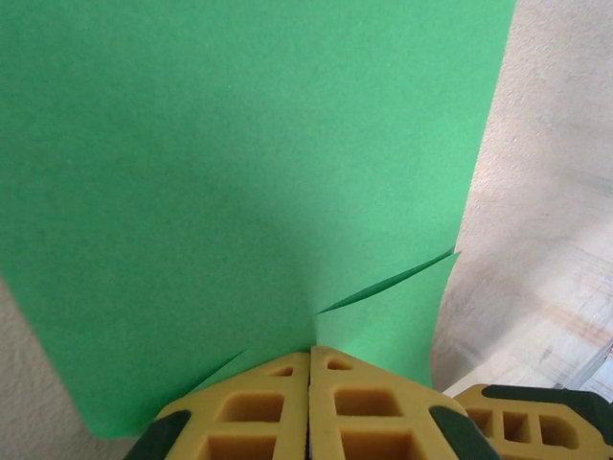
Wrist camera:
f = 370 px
the surface at [577, 30] to the surface at [313, 383] depth separation = 35 millimeters
the surface at [277, 360] to the surface at [172, 149] depth separation = 31 millimeters
the surface at [558, 406] to the surface at [447, 24] depth separation = 52 millimeters
the surface at [138, 402] distance to camera = 67 millimeters
